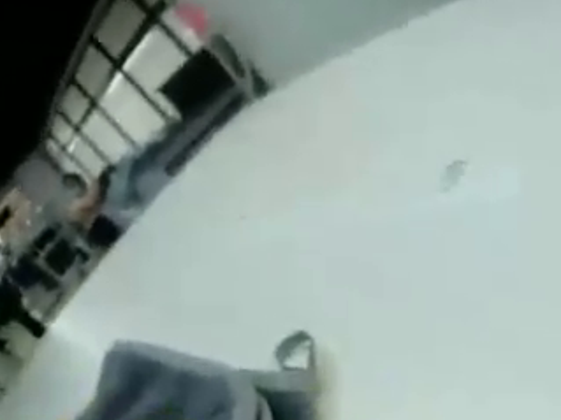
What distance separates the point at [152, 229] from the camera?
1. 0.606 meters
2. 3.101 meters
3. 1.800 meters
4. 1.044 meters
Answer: 1
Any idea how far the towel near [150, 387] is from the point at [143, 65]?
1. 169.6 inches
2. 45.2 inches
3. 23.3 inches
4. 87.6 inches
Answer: 1
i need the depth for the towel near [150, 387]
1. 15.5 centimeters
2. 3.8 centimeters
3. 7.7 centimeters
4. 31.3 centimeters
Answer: 1
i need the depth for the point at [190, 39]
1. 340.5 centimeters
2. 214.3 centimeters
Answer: 1
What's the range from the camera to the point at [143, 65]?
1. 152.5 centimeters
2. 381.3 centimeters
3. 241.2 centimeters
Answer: 2
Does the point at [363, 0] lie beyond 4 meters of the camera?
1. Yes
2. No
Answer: 2
